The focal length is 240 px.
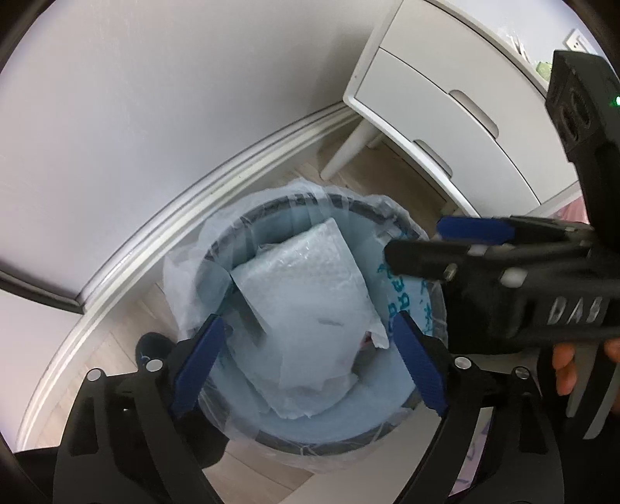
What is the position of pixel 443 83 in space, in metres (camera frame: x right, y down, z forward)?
(0.245, -0.306, 0.297)

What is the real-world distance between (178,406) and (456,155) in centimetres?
52.8

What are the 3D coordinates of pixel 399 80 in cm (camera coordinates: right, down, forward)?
(17.9, -33.6, 35.0)

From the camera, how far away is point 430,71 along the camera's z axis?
297mm

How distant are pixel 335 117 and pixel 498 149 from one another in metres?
0.455

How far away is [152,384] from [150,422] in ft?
0.052

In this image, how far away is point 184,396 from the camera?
0.208 ft

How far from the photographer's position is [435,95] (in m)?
0.327

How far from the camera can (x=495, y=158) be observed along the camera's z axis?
1.052ft

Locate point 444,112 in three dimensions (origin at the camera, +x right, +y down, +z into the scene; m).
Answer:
(0.257, -0.264, 0.340)

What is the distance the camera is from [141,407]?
4.4 centimetres

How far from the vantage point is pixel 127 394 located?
0.050m

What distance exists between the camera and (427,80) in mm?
314

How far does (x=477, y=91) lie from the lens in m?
0.258

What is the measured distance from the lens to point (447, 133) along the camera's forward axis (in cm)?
36.3
